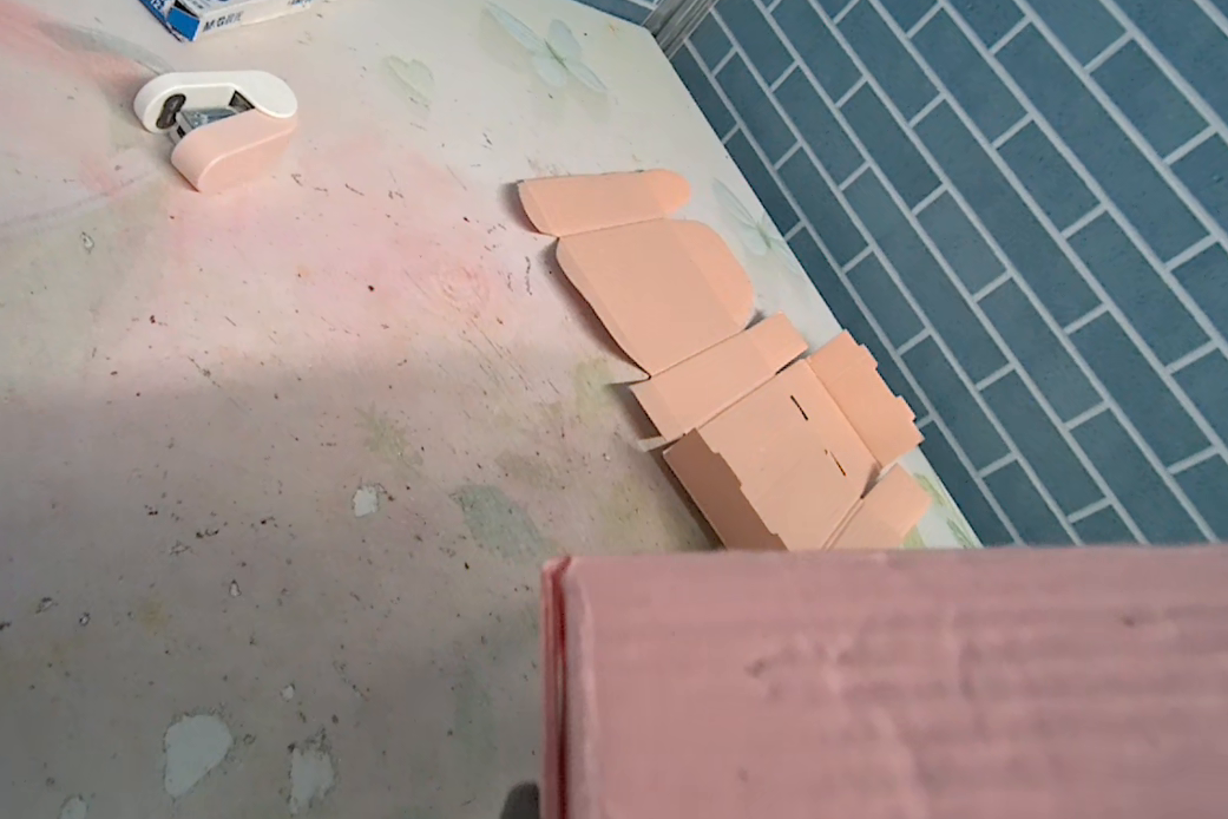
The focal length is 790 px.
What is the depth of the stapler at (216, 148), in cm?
33.5
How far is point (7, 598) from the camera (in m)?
0.225
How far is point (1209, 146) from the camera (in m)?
0.611
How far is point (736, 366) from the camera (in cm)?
55.9
